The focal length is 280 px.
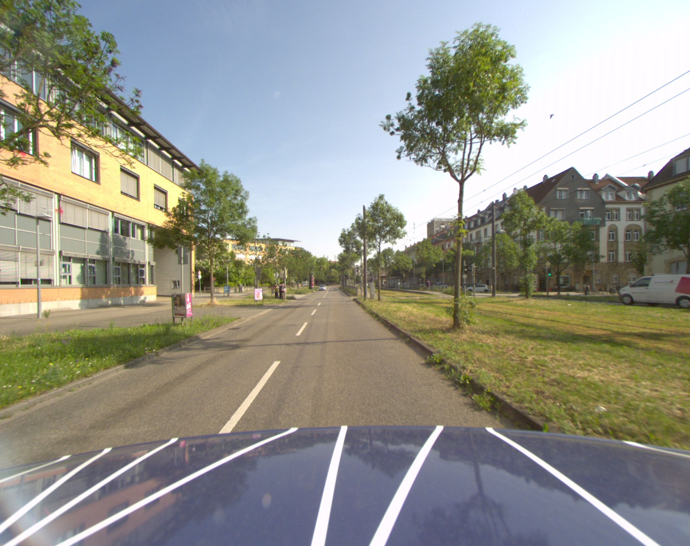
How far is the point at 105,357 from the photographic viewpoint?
20.2 ft

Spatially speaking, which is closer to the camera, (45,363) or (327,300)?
(45,363)

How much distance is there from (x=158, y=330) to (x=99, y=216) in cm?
1370

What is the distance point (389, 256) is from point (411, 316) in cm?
5829

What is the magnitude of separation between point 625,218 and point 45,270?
2832 inches

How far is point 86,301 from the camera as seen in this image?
17.1 meters

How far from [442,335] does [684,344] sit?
225 inches

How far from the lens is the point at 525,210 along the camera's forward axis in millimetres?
20237

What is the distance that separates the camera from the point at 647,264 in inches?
1246

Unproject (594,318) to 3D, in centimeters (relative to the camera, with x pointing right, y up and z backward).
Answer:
(1044, -191, -1178)

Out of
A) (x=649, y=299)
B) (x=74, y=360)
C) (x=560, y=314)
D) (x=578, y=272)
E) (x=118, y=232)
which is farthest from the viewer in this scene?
(x=578, y=272)

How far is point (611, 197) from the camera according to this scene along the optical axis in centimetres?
4872

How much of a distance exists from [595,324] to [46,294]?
82.3 ft

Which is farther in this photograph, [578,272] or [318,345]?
[578,272]

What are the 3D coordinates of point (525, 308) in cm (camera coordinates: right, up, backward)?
(1063, -209, -1653)

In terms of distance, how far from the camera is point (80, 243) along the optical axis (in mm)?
17101

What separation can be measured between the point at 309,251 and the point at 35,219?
54.5m

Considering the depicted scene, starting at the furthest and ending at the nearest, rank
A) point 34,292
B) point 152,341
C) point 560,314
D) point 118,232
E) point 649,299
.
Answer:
point 118,232
point 649,299
point 34,292
point 560,314
point 152,341

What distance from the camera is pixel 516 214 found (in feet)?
72.6

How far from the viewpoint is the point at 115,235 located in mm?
19877

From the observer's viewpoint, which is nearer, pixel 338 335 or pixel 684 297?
pixel 338 335

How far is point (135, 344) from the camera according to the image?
24.7ft

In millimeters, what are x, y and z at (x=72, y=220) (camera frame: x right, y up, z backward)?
(-15817, 3019, -16569)
